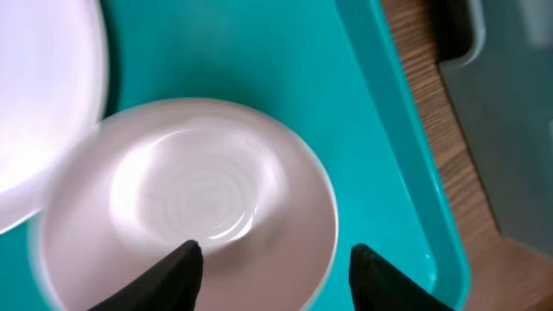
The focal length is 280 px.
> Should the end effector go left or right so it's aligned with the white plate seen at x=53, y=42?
left
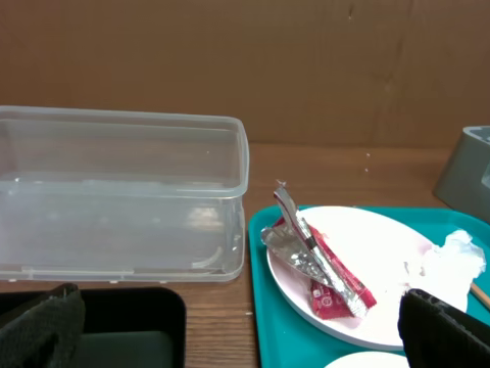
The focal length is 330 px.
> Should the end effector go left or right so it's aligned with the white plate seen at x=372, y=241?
right
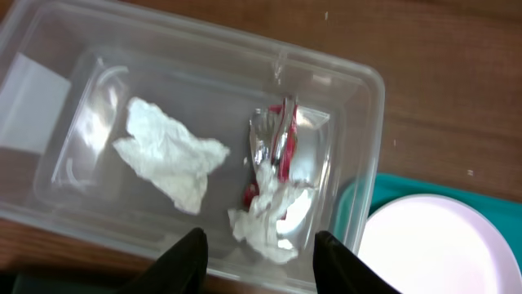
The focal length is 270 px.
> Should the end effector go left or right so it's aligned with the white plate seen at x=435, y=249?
right
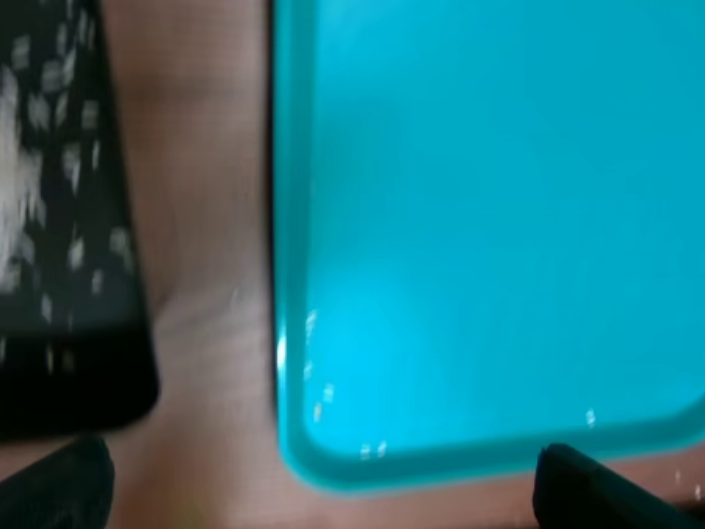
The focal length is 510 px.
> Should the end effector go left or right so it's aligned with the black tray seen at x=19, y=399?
left
